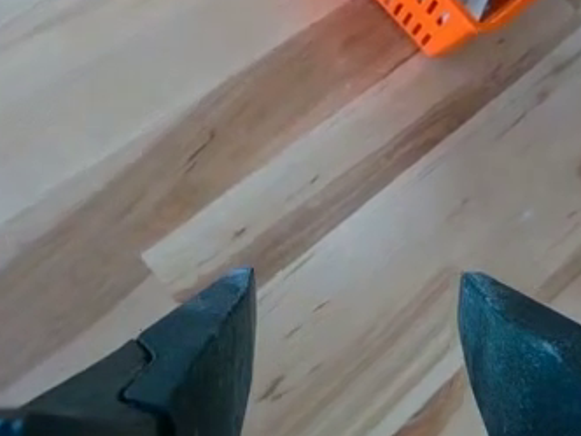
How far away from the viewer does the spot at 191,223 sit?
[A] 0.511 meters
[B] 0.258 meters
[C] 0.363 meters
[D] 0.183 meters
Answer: B
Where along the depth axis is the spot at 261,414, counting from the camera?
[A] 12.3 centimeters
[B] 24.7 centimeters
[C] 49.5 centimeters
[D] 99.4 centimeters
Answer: B
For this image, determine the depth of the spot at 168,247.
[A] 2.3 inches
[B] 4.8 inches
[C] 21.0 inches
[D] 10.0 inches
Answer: D
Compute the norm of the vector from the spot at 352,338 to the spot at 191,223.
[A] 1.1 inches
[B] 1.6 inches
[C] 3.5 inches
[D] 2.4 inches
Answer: C
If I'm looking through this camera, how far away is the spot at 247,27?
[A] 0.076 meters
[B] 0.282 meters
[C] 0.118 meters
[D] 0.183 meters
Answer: B
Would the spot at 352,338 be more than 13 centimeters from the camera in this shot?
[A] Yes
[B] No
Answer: A
